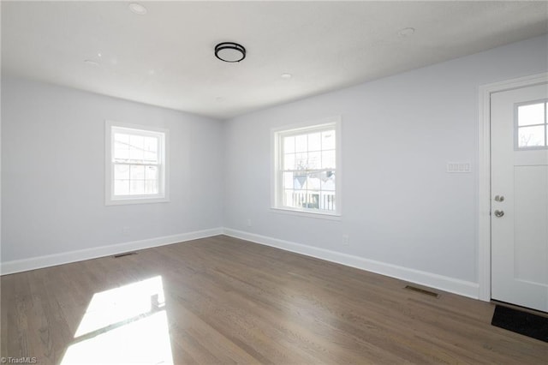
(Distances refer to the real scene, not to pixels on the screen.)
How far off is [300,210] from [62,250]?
3723 mm

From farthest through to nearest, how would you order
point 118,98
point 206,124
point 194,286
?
point 206,124 → point 118,98 → point 194,286

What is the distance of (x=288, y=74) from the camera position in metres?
3.35

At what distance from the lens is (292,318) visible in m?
2.33

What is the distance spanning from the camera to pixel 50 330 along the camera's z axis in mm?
2131

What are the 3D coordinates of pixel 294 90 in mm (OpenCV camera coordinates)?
(312, -1426, 3961)

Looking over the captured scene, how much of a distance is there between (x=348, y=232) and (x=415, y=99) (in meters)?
1.99

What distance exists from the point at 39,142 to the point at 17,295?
2088 mm

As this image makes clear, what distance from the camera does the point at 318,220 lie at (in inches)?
164

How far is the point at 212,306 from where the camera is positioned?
255 cm

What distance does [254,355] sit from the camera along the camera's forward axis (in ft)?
6.02

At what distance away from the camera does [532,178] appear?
2.48 metres

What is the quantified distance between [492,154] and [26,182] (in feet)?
19.1

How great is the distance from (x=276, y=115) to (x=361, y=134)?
5.85 ft

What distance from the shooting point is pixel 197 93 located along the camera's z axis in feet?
13.4

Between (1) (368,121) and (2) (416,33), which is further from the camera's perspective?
(1) (368,121)

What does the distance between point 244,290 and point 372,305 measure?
1.38 meters

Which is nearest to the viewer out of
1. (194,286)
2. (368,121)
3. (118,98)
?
(194,286)

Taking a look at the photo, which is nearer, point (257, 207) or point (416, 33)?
point (416, 33)

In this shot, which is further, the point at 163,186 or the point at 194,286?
the point at 163,186

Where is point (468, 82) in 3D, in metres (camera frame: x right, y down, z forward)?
(2.14, -1.10, 2.81)

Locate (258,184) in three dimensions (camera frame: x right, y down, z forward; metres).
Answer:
(-0.32, 0.04, 5.18)

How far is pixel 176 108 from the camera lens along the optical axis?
16.3 ft
